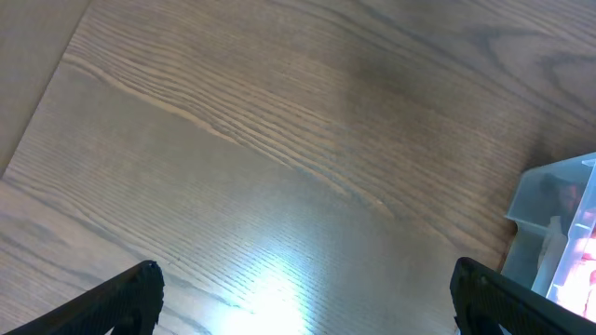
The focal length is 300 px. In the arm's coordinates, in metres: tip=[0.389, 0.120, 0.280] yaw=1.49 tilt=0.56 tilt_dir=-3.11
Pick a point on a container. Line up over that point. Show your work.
Container: pixel (549, 209)
Going straight down, the gripper lands at: (314, 216)
Offset right in the image: about 0.231 m
Offset up in the image: about 0.014 m
Image right, in the arm's axes = (cos(yaw), sin(yaw)) = (cos(1.49), sin(1.49)) = (0.081, 0.997)
Image up, in the arm's axes = (-sin(yaw), cos(yaw)) = (-0.997, 0.081)
Move = offset right * image right + offset up * image up = 0.231 * (0.081, 0.997) + 0.014 * (-0.997, 0.081) = (0.005, 0.231) m
Goal = tip + move = (0.389, 0.120) + (0.005, 0.231) = (0.394, 0.351) m
Distance to move = sqrt(0.005^2 + 0.231^2) = 0.231 m
Already lined up (within 0.02 m)? 0.231 >= 0.02, so no
